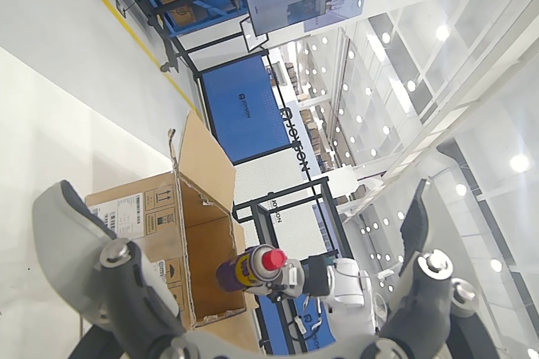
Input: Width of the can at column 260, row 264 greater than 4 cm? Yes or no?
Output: Yes.
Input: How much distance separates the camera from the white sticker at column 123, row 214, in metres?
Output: About 0.435 m from the camera.
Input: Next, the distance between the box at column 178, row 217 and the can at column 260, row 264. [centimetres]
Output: They're about 16.1 cm apart.
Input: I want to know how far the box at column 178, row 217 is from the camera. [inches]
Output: About 16.8 in from the camera.
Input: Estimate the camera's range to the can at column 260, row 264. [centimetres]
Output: Roughly 48.6 cm from the viewpoint.
